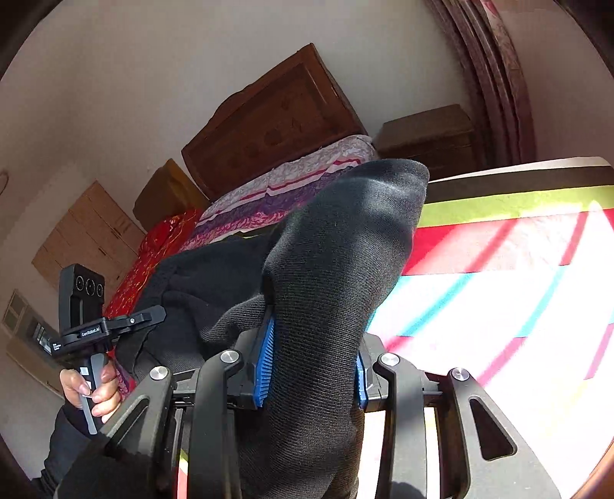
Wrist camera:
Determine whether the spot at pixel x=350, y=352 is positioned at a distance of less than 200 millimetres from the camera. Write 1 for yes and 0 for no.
1

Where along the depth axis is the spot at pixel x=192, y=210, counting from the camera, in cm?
214.7 centimetres

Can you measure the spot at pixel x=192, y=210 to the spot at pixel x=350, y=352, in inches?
95.0 inches

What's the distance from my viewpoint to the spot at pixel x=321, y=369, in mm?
77 millimetres

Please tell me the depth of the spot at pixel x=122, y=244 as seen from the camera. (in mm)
3020 millimetres

